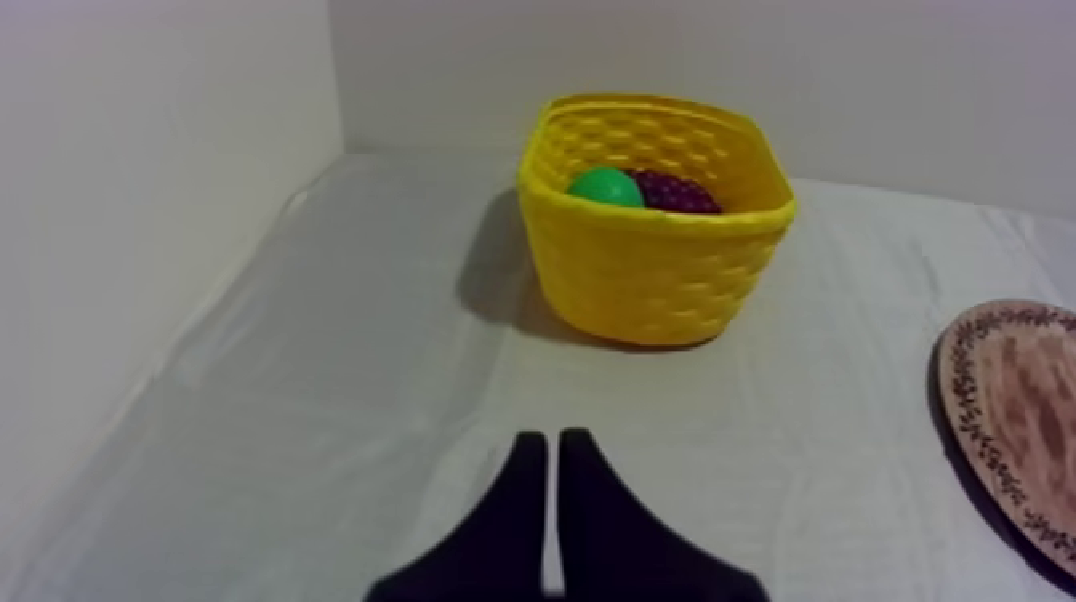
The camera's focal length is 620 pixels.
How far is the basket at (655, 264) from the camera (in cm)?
40.6
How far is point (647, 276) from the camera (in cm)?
38.6
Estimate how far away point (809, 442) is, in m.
0.36
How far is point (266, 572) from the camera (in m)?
0.29
